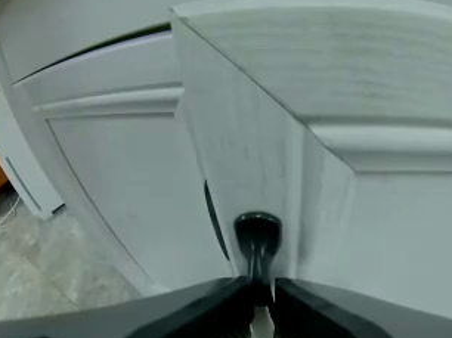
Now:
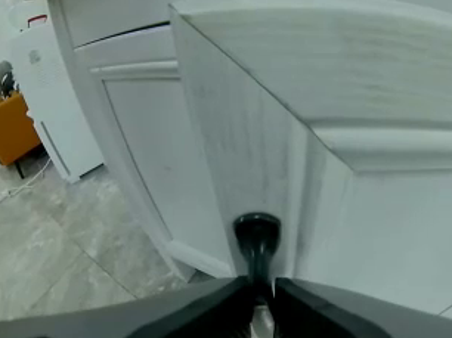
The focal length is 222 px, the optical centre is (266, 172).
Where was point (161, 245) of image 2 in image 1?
[141, 288]
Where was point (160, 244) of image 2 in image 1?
[140, 286]
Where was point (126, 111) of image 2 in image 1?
[76, 152]
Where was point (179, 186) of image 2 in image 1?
[148, 232]
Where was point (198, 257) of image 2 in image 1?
hidden
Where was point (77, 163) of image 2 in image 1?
[48, 198]
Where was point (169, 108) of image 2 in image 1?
[120, 149]
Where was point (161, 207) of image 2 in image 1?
[134, 251]
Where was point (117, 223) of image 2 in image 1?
[94, 261]
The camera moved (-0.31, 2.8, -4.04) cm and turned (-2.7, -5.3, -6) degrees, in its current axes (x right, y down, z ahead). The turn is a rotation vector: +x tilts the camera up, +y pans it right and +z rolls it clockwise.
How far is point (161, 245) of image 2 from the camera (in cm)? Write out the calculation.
Same point in image 1: (141, 288)
Lens distortion: too large to triangulate
Estimated depth ≈ 50.3 cm
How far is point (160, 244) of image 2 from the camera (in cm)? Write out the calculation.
Same point in image 1: (140, 286)
Lens distortion: too large to triangulate
Estimated depth ≈ 50.4 cm
